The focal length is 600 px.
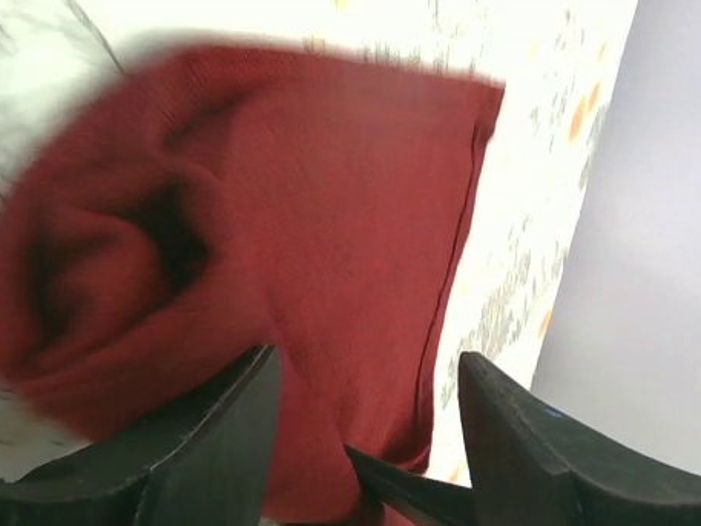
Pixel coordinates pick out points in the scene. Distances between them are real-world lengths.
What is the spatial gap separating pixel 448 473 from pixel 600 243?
11.93 inches

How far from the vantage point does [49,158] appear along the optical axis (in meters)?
0.108

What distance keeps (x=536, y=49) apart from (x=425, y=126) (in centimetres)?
12.8

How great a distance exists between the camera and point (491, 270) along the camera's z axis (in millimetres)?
378

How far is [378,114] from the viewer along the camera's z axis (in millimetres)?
194

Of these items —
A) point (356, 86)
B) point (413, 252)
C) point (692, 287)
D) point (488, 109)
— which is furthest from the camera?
point (692, 287)

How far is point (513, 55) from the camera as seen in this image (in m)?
0.288

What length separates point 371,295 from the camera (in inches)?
9.06

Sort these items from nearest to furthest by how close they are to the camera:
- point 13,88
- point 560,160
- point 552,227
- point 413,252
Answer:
point 13,88 < point 413,252 < point 560,160 < point 552,227

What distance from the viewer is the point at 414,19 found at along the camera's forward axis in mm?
200

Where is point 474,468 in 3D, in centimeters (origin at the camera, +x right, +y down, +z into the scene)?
(2.7, 4.4, 12.6)

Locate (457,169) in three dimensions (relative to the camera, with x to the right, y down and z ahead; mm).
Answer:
(48, -41, 266)

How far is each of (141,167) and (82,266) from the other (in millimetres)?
22

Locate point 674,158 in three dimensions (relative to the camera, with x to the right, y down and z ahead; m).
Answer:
(0.303, -0.098, 0.553)

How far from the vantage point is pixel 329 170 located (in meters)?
0.179

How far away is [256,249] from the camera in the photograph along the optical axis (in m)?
0.161

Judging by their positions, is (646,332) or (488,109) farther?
(646,332)

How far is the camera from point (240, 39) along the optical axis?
138 mm

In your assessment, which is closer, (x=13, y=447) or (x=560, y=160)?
(x=13, y=447)

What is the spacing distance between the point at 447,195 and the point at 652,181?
39.7 centimetres

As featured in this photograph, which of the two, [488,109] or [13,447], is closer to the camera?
[13,447]

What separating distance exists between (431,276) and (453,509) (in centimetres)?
12.1

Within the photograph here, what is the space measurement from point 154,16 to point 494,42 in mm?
184
